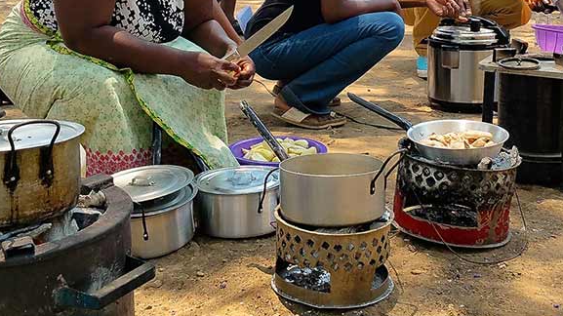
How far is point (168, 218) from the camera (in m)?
2.602
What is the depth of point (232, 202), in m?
2.770
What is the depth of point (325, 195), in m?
2.264
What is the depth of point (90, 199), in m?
2.012
